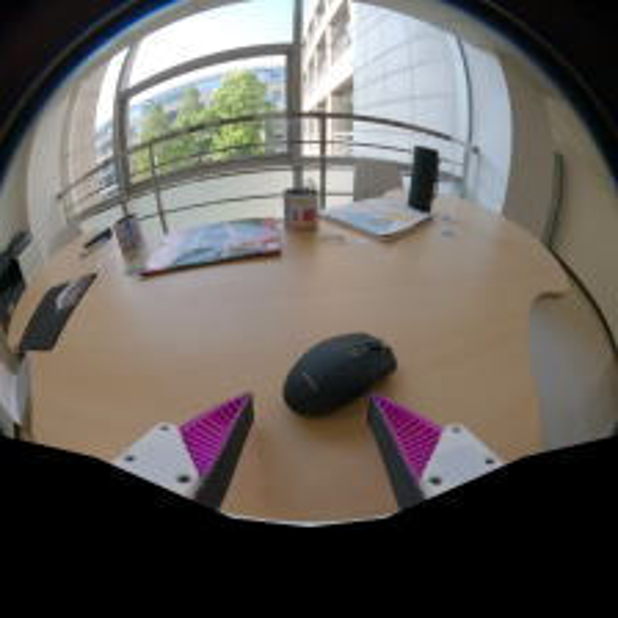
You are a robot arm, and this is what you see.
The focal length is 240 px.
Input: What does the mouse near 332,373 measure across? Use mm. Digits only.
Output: 57
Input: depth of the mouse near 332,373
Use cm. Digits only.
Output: 18.8
